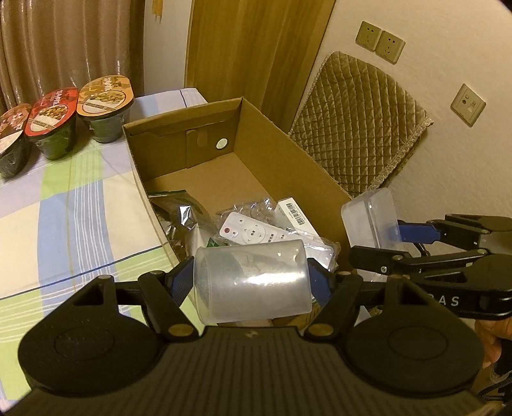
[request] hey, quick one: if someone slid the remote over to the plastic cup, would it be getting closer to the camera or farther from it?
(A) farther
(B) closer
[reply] (B)
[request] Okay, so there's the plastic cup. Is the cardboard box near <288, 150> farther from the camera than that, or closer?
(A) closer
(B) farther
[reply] (B)
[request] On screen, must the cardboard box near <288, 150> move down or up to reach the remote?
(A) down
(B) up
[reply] (A)
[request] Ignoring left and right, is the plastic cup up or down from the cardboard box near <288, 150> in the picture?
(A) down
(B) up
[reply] (A)
